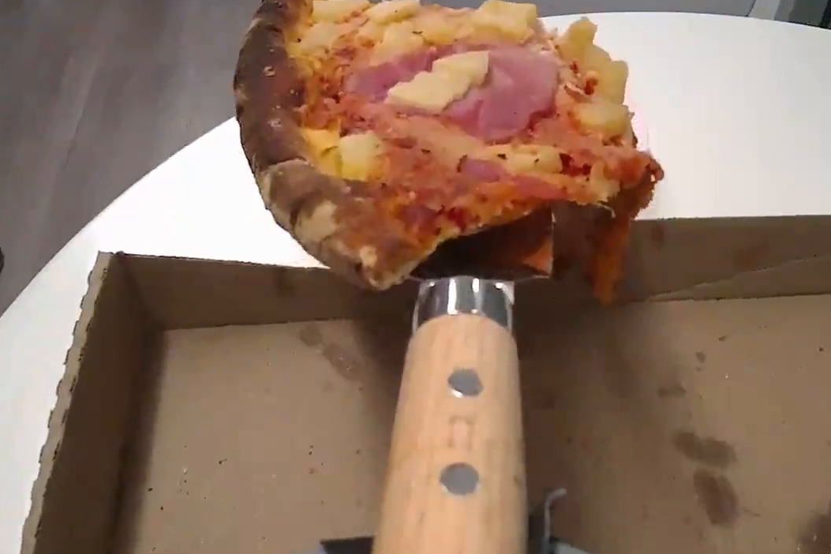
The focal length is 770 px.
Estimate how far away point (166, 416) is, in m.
0.29
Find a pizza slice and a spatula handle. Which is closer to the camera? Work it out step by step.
Pizza slice: pixel (408, 128), depth: about 20.7 cm
Spatula handle: pixel (450, 524), depth: about 10.1 cm
Compare the depths: 10.1 < 20.7
Answer: spatula handle
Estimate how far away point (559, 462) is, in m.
0.29
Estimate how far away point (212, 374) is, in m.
0.30
